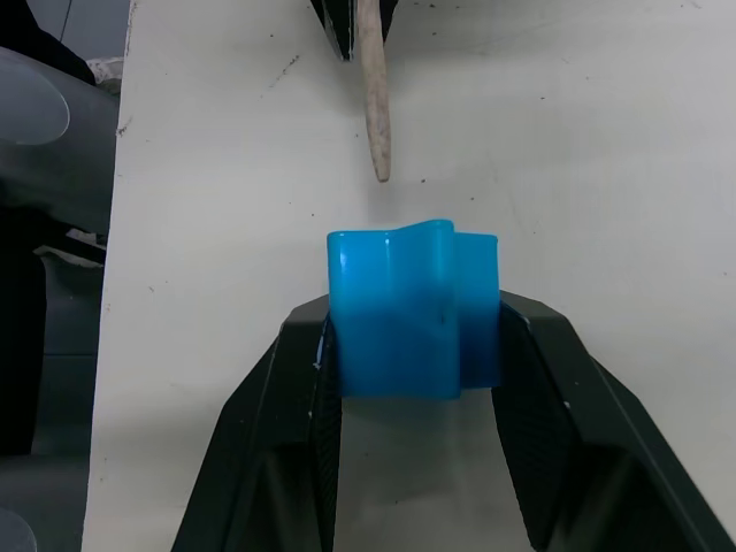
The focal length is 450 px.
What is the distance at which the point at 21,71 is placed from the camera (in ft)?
0.837

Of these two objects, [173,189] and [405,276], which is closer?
[405,276]

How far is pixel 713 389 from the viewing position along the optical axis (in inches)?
3.96

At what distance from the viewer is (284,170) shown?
0.112m

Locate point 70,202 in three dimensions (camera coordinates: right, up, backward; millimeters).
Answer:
(-188, 44, -281)

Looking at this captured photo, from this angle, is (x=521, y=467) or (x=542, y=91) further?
(x=542, y=91)

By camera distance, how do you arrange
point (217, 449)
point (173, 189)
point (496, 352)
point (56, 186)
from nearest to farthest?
1. point (217, 449)
2. point (496, 352)
3. point (173, 189)
4. point (56, 186)

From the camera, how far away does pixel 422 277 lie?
7.5cm

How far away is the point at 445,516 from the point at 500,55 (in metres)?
0.120

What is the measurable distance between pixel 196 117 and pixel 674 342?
13.0 cm

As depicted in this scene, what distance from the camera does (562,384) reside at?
0.063 m

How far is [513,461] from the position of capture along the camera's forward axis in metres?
0.080

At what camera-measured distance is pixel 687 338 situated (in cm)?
10.4

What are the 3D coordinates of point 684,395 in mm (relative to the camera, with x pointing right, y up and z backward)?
(72, -28, -100)

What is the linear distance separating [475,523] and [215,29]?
0.460 feet

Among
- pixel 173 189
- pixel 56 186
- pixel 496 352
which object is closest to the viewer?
pixel 496 352

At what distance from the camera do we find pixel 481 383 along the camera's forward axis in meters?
0.080

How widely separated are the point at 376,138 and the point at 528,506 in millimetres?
72

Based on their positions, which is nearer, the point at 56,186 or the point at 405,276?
the point at 405,276

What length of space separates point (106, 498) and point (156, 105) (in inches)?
3.67

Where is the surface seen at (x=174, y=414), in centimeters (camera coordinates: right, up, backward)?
(-4.0, -3.0, -9.3)

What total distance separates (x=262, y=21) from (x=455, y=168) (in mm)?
70

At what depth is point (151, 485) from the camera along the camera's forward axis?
89mm
